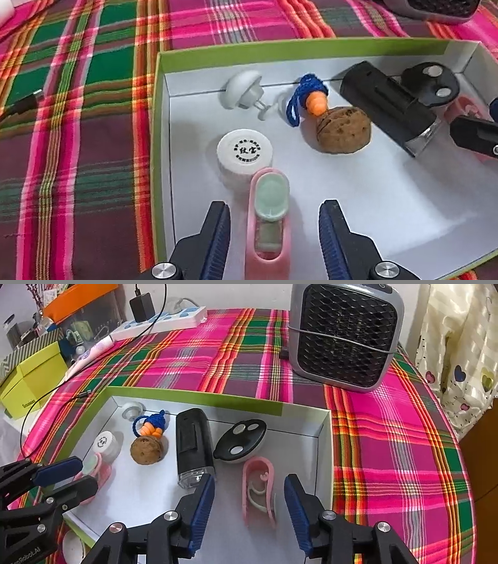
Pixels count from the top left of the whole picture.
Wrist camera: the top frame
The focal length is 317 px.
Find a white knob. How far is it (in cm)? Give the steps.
Location: (242, 88)
Edge pixels: (244, 107), (256, 70)
Span in pixels = √((256 − 244)² + (107 − 70)²) = 39 px
Real span ≈ 2.3 cm
Depth = focal length × real span / span in pixels = 317 × 2.3 / 39 = 18.7 cm
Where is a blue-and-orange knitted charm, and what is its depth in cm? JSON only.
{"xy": [310, 97], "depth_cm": 17.6}
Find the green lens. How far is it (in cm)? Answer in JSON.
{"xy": [269, 232], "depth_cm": 12.3}
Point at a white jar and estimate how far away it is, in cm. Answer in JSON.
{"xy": [244, 155], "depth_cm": 14.7}
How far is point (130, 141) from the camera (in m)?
0.169
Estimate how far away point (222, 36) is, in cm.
23.5
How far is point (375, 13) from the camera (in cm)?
28.0
